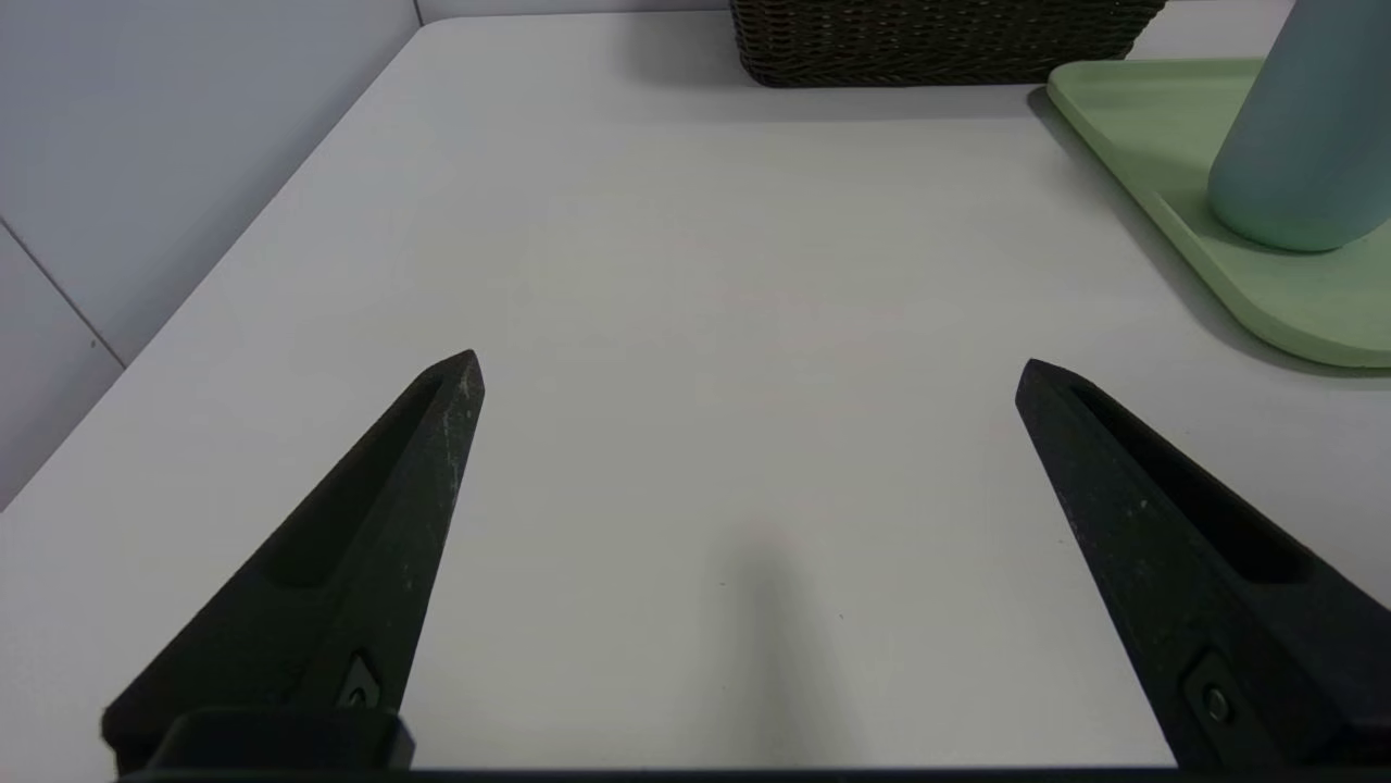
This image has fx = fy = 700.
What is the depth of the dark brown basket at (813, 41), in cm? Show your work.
True span: about 23.6 cm
Edge pixels: (738, 43), (1131, 43)
Span in the image = 1131 - 738 = 393 px
Distance from the camera = focal length * true span / span in the image = 700 * 23.6 / 393 = 42.0 cm
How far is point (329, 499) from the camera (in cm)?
8.4
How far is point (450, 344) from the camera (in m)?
0.275
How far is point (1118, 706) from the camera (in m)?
0.169
